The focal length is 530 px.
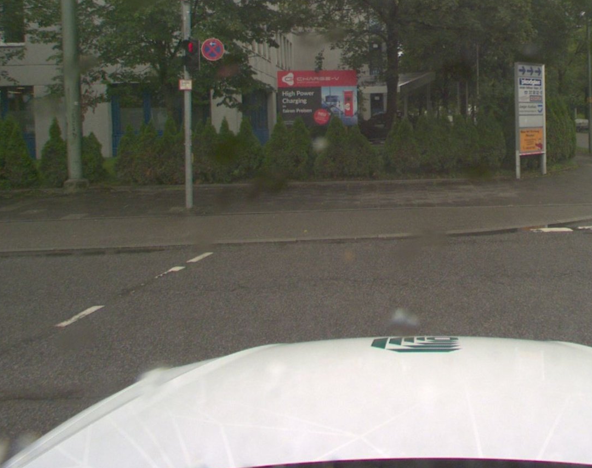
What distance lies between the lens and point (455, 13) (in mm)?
10418

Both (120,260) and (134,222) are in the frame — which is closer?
(120,260)

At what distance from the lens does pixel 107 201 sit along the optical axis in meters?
12.0

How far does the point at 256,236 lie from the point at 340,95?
21.0 ft

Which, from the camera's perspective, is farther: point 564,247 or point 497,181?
point 497,181

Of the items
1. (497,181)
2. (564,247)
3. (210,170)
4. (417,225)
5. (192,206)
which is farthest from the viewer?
(210,170)

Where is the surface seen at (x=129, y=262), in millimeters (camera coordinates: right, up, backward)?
(-1966, -287, -7382)

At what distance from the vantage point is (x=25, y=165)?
13.8m

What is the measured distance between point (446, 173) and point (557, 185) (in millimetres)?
2680

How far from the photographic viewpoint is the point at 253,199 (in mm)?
11339

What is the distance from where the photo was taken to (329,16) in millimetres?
13074

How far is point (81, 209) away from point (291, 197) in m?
3.86

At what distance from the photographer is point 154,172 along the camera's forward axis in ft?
43.4

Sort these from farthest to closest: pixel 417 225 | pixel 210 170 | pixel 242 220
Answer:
1. pixel 210 170
2. pixel 242 220
3. pixel 417 225

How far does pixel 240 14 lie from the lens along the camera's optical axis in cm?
1332

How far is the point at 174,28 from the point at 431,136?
6471 millimetres

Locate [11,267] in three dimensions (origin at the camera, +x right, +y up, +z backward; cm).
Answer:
(-338, -32, -767)

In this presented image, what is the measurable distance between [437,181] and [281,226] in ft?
16.5

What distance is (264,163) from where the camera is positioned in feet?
43.2

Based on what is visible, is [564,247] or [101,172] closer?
[564,247]

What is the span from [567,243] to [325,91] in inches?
327

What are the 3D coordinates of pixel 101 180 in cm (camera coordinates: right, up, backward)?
(-446, 137, -1394)

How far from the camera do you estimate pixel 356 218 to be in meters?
8.86
